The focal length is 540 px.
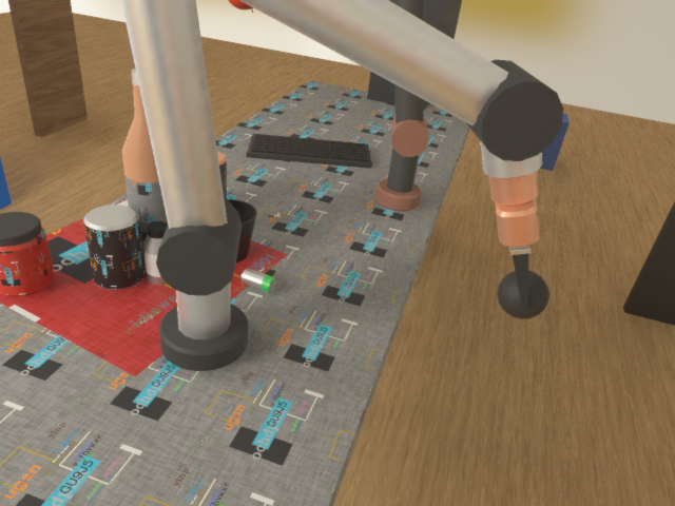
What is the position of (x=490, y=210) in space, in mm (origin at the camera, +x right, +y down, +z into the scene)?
(787, -219, 2769)

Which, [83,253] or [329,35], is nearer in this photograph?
[329,35]

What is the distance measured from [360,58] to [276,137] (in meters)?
0.86

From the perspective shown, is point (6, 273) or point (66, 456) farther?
point (6, 273)

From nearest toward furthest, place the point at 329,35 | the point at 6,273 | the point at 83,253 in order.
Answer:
the point at 329,35
the point at 6,273
the point at 83,253

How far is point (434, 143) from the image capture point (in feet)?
4.92

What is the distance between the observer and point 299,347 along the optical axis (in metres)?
0.75

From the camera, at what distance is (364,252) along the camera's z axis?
977 mm

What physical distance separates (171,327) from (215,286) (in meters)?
0.12

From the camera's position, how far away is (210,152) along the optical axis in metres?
0.57

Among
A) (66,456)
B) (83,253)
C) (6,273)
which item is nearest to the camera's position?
(66,456)

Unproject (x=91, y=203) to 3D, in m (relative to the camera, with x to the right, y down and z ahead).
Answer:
(-1.091, -0.217, 2.392)

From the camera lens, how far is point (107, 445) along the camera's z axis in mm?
585

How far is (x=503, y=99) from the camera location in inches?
21.90

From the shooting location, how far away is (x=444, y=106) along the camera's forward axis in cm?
58.2

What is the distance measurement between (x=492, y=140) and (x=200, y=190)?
0.32m

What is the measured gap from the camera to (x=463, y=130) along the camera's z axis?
163.1 centimetres

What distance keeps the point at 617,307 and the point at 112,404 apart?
2043 millimetres

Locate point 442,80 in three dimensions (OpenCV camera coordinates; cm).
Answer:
(10.7, -17.6, 55.0)

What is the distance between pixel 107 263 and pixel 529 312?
1.939 feet

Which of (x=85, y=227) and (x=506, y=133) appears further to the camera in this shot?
(x=85, y=227)

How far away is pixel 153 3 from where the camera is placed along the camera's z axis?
0.48 meters

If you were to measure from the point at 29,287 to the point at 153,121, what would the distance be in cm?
38.6
